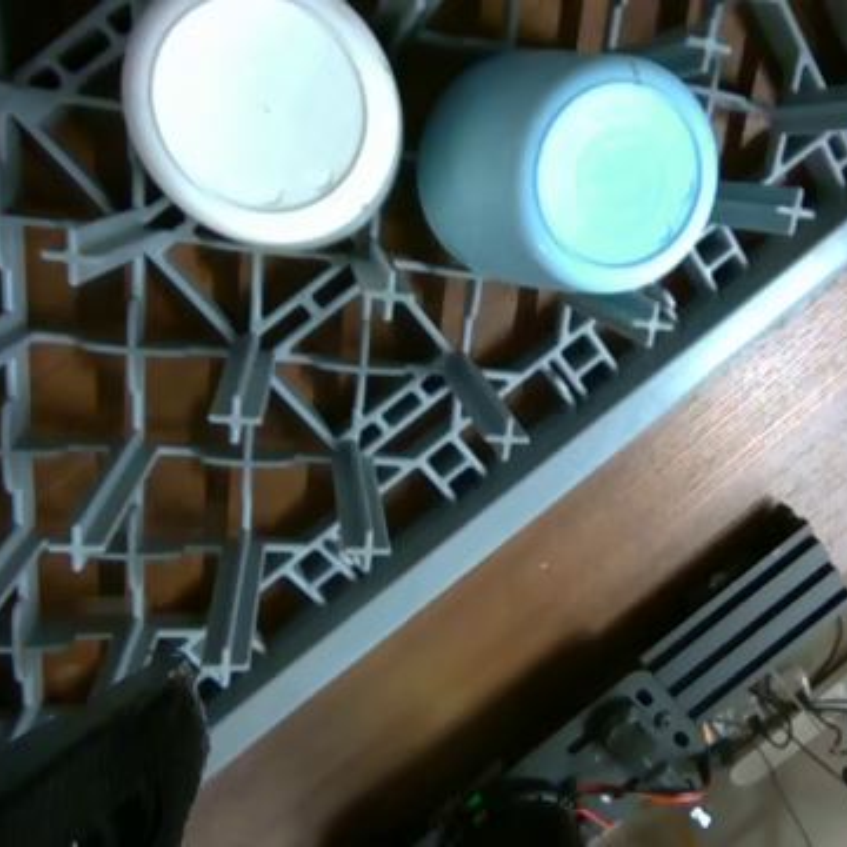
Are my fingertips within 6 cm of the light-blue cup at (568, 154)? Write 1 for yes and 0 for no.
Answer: 0
